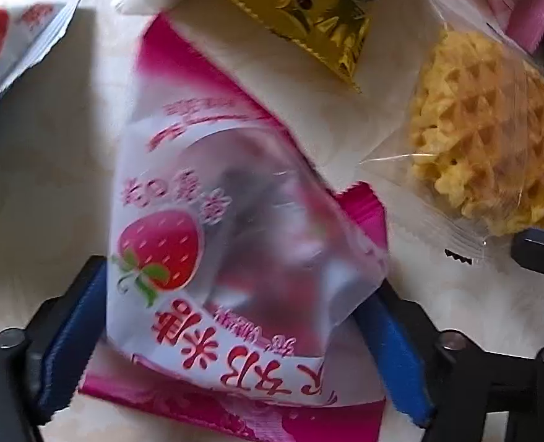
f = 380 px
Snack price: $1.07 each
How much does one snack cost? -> $1.07
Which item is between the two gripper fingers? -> the pink and white strawberry packet
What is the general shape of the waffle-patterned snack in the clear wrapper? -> rounded
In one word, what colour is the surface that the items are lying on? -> beige
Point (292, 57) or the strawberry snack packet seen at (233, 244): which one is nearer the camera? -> Going with the strawberry snack packet seen at (233, 244).
